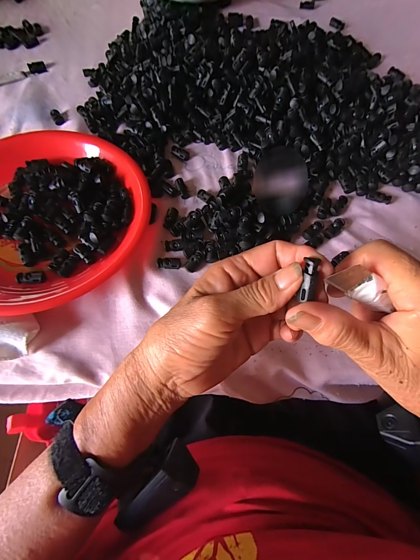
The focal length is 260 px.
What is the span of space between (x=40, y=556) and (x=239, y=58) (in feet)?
1.760

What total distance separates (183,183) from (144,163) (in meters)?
0.060

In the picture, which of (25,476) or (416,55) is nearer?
(25,476)

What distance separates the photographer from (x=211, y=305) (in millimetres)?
155

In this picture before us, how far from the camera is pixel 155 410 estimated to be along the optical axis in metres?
0.183

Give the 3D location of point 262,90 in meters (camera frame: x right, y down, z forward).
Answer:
(0.072, -0.260, 0.361)

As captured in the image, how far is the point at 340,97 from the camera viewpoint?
34.4 centimetres

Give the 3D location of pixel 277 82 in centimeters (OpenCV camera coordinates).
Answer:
(9.0, -26.3, 35.1)

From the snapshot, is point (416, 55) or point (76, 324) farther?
point (416, 55)

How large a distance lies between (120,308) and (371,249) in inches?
9.77

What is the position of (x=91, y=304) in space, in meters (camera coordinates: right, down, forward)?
(-0.134, 0.028, 0.299)

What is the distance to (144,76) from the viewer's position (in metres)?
0.385

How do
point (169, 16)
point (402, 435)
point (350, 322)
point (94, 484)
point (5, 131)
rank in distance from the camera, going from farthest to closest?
point (169, 16) > point (5, 131) > point (402, 435) > point (94, 484) > point (350, 322)

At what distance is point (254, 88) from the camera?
36.2cm

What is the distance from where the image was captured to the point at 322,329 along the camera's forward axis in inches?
5.86

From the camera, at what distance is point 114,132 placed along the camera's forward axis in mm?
388

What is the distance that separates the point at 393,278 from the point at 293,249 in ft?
0.192

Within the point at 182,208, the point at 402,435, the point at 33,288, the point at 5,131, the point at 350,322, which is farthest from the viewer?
the point at 5,131

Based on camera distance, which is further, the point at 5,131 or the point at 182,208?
the point at 5,131

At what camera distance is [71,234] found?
1.030 feet

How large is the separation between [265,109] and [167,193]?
178 mm

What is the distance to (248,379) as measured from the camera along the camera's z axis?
10.50 inches

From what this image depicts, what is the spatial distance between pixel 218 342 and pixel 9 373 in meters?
0.248
